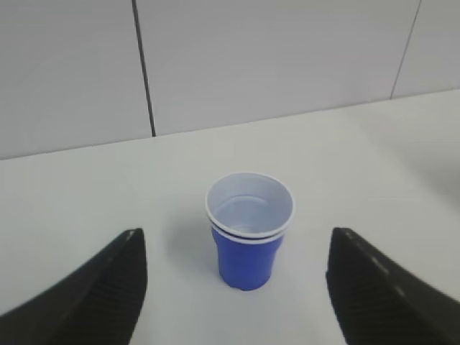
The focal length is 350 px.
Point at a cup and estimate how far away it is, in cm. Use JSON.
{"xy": [249, 205], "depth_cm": 31.2}
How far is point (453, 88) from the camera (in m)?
0.631
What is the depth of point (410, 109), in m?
0.567
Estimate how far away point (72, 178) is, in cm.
42.2
